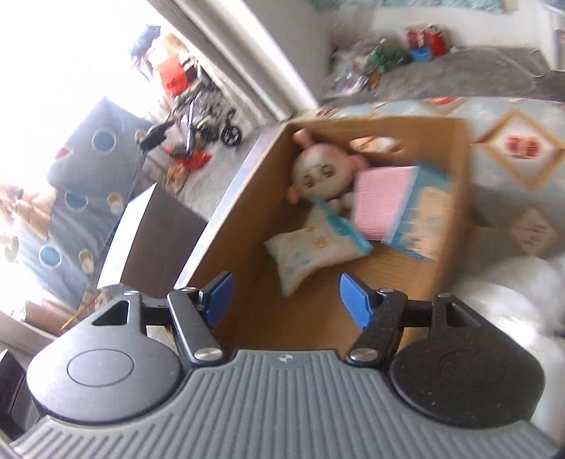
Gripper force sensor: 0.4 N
Which one is farther, camera-wise: the point at (175, 191) or the spot @ (311, 247)?
The point at (175, 191).

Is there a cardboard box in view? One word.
Yes

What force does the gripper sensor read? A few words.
0.4 N

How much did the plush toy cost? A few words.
Can't tell from the photo.

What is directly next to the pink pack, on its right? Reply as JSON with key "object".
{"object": "blue pack"}

distance from camera to the plush doll @ (318, 173)? Round it. Write numbers in words.
Forty centimetres.

